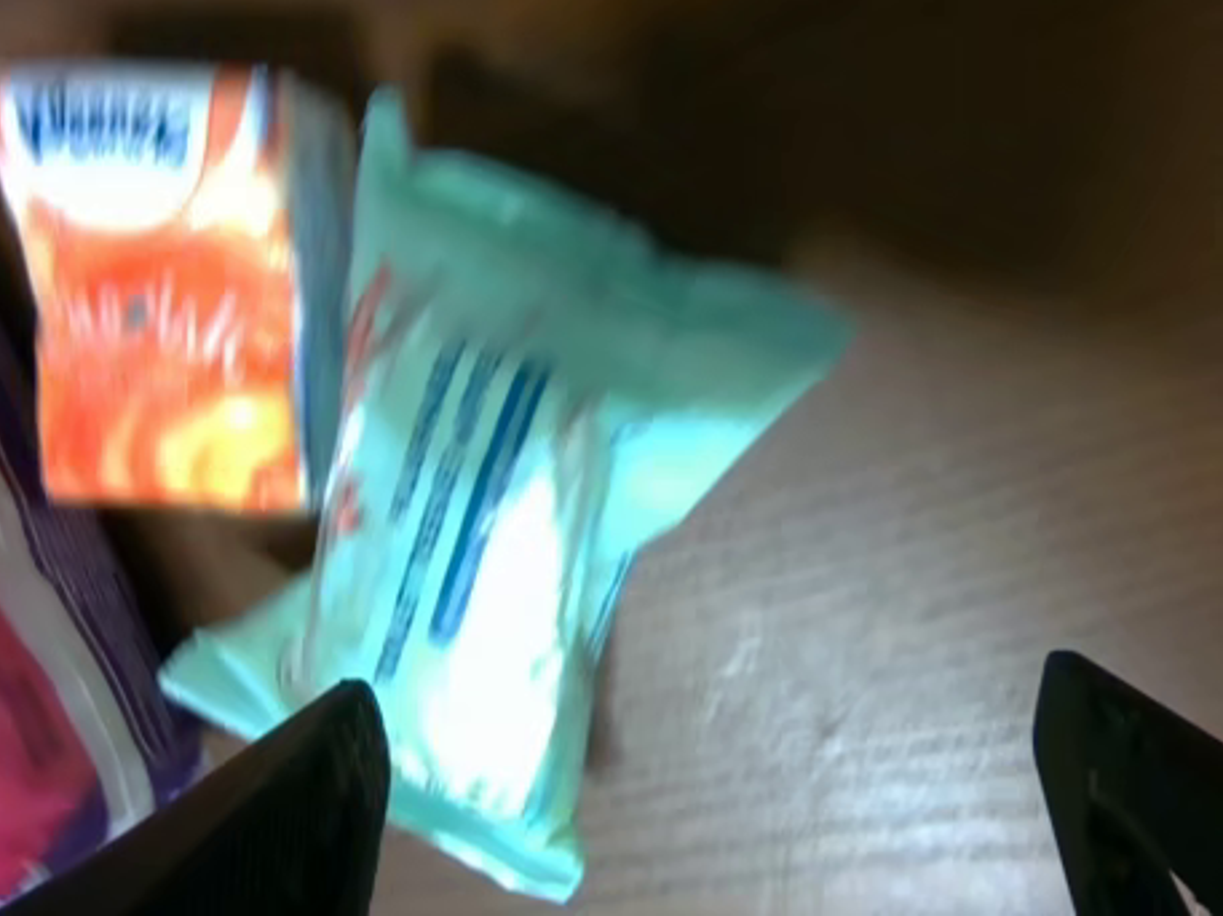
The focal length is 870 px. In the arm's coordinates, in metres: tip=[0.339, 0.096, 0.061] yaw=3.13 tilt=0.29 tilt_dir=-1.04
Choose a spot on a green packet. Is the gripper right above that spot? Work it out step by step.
Green packet: pixel (579, 365)
Going straight down, the gripper lands at: (746, 551)
Offset right in the picture: about -0.020 m
Offset up in the picture: about 0.038 m
Picture right, in the arm's axes = (cos(yaw), sin(yaw)) = (cos(3.13), sin(3.13)) = (-1.000, 0.012)
Picture up, in the arm's axes = (-sin(yaw), cos(yaw)) = (-0.012, -1.000)
Move = offset right * picture right + offset up * picture up = -0.020 * (-1.000, 0.012) + 0.038 * (-0.012, -1.000) = (0.020, -0.038) m
Target = tip + move = (0.339, 0.096) + (0.020, -0.038) = (0.359, 0.058) m
Length of the move = sqrt(0.020^2 + (-0.038)^2) = 0.043 m
Lined up (within 0.02 m)? 0.043 >= 0.02, so no
